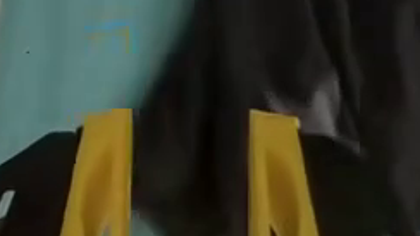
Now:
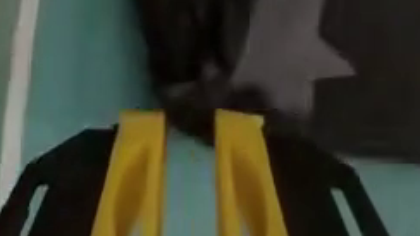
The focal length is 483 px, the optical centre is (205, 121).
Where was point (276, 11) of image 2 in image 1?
moved
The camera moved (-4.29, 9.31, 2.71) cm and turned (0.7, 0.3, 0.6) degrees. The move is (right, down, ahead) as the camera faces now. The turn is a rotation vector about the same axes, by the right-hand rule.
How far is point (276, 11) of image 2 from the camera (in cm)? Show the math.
Match in image 1: it moved, so can't triangulate
Depth ~ 21.7 cm
